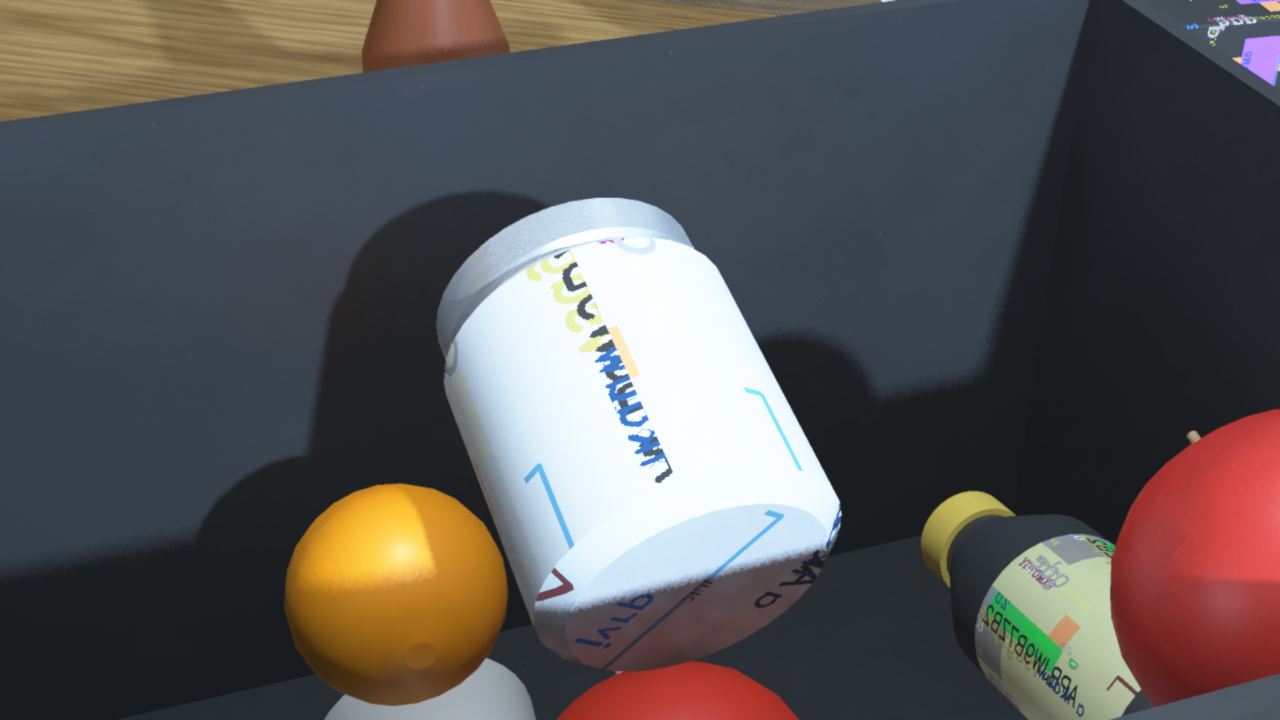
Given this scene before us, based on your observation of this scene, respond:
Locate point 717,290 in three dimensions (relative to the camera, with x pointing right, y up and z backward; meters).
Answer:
(0.020, 0.018, -0.457)

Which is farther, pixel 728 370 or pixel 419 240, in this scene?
pixel 419 240

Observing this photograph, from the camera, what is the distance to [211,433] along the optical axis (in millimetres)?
550

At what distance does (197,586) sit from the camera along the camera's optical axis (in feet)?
1.90

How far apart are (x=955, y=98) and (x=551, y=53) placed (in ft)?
0.46

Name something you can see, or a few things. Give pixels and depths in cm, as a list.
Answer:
- bottle (1033, 607): 48.0 cm

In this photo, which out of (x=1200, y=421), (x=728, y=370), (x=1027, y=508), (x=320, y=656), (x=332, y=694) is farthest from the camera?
(x=1027, y=508)

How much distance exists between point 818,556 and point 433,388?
0.17 m

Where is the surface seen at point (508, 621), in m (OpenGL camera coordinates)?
(-0.047, -0.093, -0.633)

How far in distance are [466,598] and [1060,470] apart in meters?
0.26

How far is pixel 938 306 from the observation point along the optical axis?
2.040 feet

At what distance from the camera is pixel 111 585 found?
1.862 ft

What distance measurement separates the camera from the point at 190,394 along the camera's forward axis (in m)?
0.54

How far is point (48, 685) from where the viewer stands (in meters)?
0.58

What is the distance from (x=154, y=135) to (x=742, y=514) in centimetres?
20.2

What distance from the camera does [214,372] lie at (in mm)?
539

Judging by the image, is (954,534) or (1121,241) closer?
(954,534)

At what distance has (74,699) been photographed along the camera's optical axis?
58.6cm
